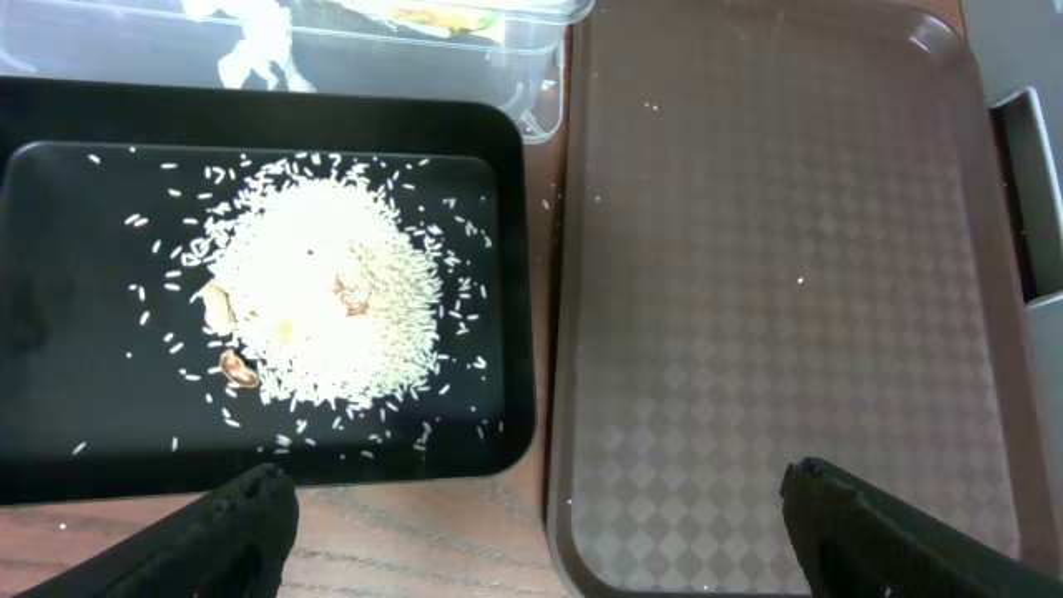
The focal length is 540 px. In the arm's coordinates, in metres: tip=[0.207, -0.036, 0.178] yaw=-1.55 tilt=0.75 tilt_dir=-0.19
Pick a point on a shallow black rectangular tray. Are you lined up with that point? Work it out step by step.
Shallow black rectangular tray: pixel (75, 396)
Going straight down, the gripper lands at: (463, 466)
Offset right in the picture ≈ -0.183 m
Offset up in the picture ≈ 0.031 m
Picture right, in the arm's axes = (cos(yaw), sin(yaw)) = (cos(-1.55), sin(-1.55)) = (0.021, -1.000)
Picture up, in the arm's axes = (-sin(yaw), cos(yaw)) = (1.000, 0.021)
Move = offset right × picture right + offset up × picture up = -0.183 × (0.021, -1.000) + 0.031 × (1.000, 0.021) = (0.027, 0.184) m
Target = tip + move = (0.207, -0.036) + (0.027, 0.184) = (0.234, 0.148) m
Length of the move = √(0.027² + 0.184²) = 0.186 m
Lined up (within 0.02 m)? 0.186 ≥ 0.02, so no
